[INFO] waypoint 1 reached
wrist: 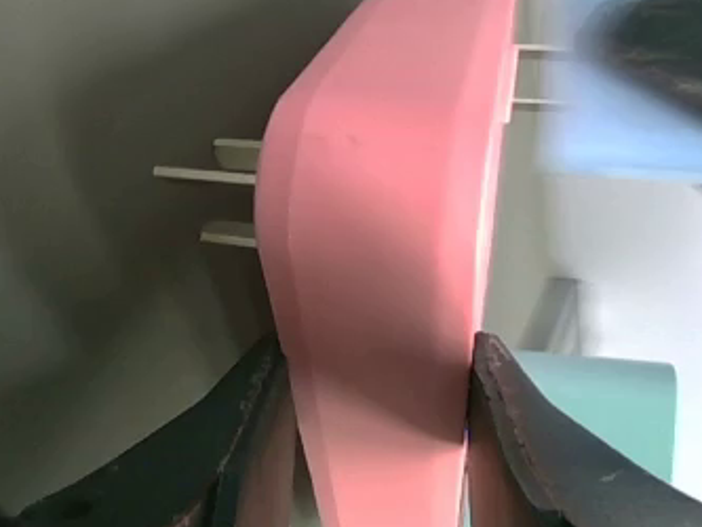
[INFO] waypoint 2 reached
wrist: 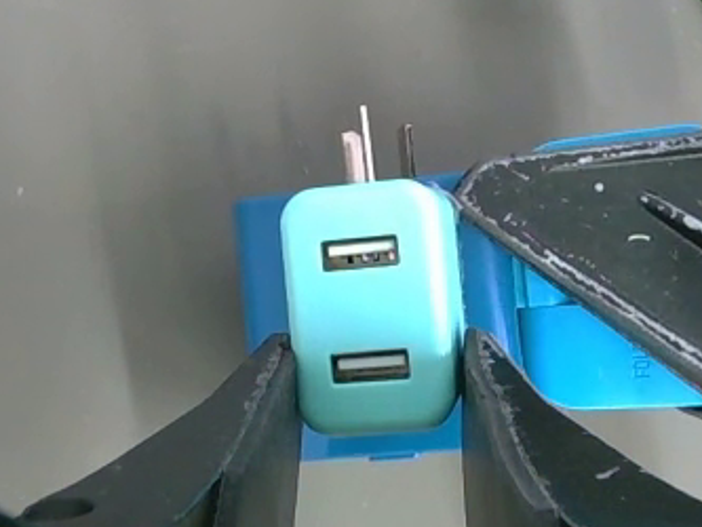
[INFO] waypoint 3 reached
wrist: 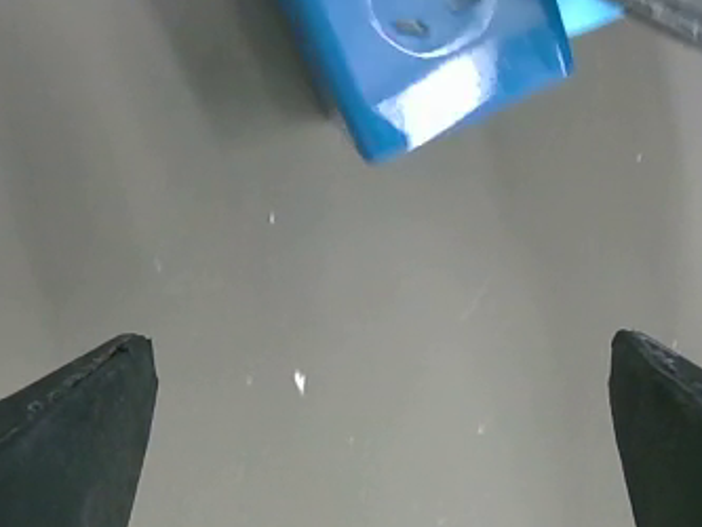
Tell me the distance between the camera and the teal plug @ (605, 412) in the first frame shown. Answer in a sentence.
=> The scene depth at the teal plug @ (605, 412) in the first frame shown is 17 cm.
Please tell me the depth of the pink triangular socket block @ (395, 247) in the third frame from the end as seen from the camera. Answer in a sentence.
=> Measured from the camera, the pink triangular socket block @ (395, 247) in the third frame from the end is 11 cm away.
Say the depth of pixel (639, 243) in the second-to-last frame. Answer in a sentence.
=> Along the camera's viewing axis, pixel (639, 243) in the second-to-last frame is 16 cm out.
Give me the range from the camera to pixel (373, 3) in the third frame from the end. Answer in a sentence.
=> From the lens, pixel (373, 3) in the third frame from the end is about 16 cm away.
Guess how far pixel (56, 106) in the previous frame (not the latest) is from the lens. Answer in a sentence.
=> The camera's distance to pixel (56, 106) in the previous frame (not the latest) comes out to 20 cm.
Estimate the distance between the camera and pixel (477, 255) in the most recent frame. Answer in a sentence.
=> The camera's distance to pixel (477, 255) in the most recent frame comes out to 29 cm.
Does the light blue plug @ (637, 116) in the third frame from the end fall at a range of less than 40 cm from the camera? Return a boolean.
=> true
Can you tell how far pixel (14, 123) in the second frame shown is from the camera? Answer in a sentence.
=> The depth of pixel (14, 123) in the second frame shown is 20 cm.
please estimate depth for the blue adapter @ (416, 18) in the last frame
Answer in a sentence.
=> The camera's distance to the blue adapter @ (416, 18) in the last frame comes out to 19 cm.
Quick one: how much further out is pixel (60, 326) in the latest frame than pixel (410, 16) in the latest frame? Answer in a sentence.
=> Depth-wise, pixel (60, 326) in the latest frame exceeds pixel (410, 16) in the latest frame by 3 cm.
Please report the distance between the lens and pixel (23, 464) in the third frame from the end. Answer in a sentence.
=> From where the picture was taken, pixel (23, 464) in the third frame from the end is about 13 cm away.
